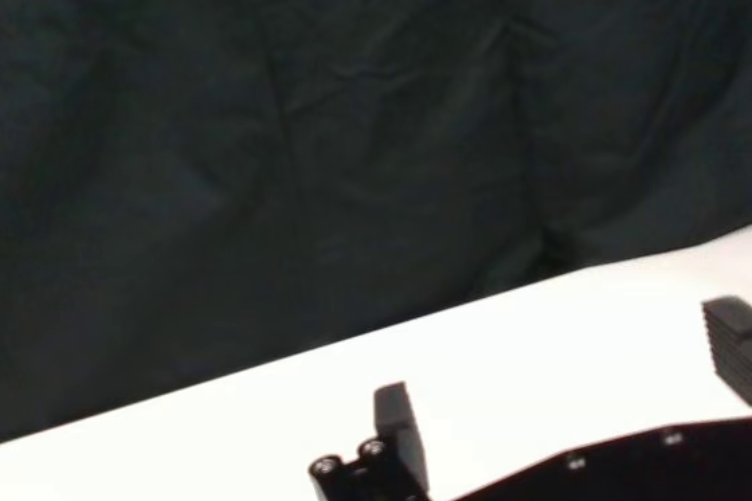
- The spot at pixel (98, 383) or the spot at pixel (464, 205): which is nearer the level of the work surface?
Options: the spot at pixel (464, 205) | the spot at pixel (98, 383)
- the spot at pixel (98, 383)
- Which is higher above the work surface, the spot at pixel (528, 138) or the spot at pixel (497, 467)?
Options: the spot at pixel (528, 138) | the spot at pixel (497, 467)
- the spot at pixel (528, 138)
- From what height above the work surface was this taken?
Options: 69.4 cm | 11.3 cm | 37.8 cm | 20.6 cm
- 20.6 cm
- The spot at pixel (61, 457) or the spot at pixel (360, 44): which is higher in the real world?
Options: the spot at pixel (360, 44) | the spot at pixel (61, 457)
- the spot at pixel (360, 44)
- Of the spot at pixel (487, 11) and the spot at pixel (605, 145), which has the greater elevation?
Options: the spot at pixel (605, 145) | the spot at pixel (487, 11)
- the spot at pixel (487, 11)
